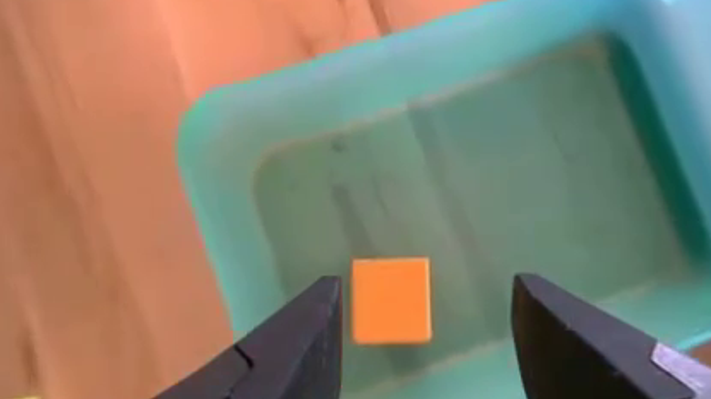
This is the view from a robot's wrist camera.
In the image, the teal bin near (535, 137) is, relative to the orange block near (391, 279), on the right.
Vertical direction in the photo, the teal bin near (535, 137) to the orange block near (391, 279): down.
